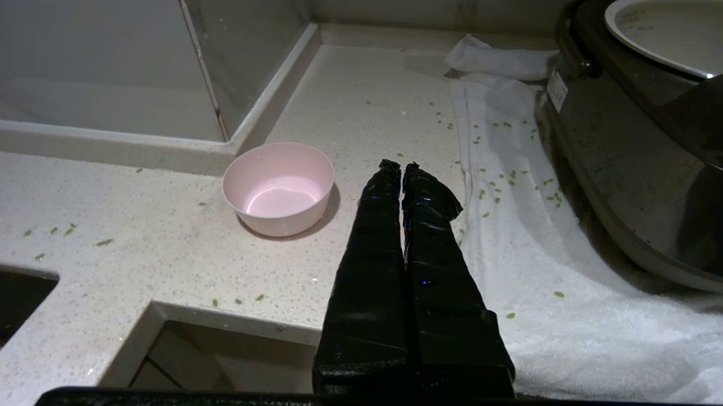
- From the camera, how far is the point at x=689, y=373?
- Roughly 29.7 cm.
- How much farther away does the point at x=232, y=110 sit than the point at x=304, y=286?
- by 8.2 cm
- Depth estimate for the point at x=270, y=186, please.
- It's roughly 44.1 cm from the lens.
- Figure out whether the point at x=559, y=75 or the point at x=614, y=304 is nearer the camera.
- The point at x=614, y=304, by the look of it.
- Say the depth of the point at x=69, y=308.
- That's 33.9 cm.
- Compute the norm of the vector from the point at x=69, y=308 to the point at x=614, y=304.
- I'd say 50.2 cm.
